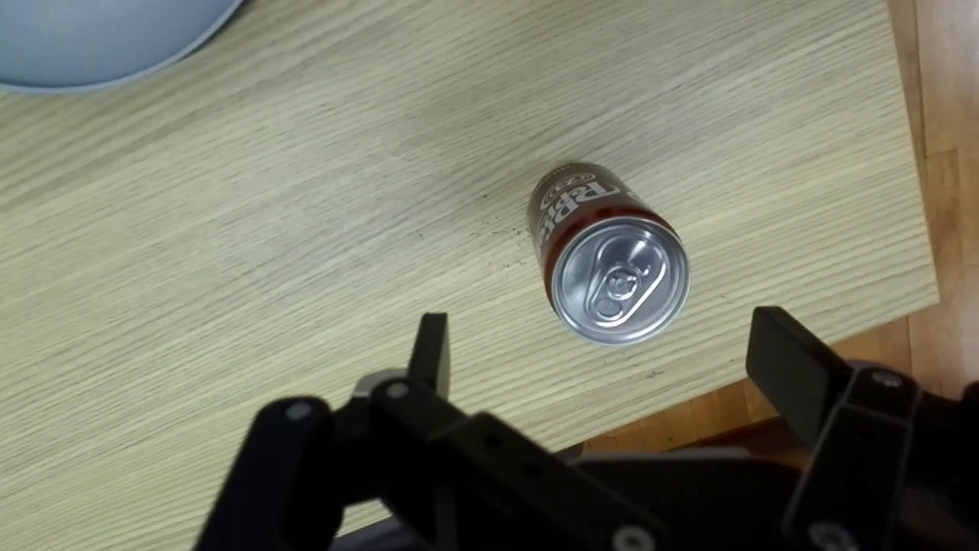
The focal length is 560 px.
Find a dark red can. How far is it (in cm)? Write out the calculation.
Pixel: (592, 223)
Edges: (553, 309), (646, 205)
Span in pixels = sqrt((646 - 553)^2 + (309 - 205)^2) = 140 px
Real span: about 5.3 cm
Distance = focal length * real span / span in pixels = 560 * 5.3 / 140 = 21.2 cm
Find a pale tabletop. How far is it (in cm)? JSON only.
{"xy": [306, 230], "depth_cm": 32.0}
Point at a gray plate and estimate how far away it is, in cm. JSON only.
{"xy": [99, 38], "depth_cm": 27.6}
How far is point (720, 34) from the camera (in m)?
0.284
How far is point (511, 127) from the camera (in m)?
0.300
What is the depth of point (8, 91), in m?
0.290
